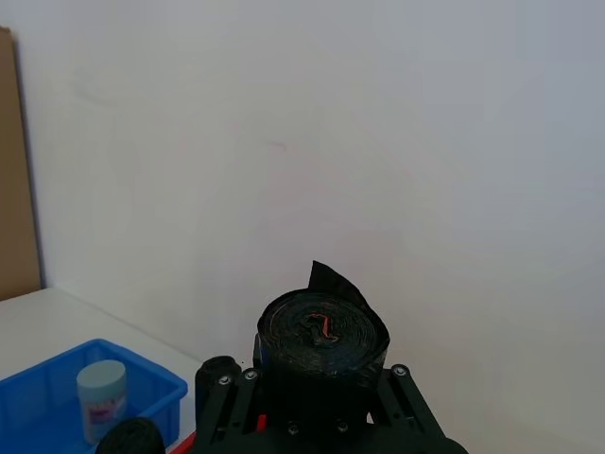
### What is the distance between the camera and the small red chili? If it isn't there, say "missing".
missing

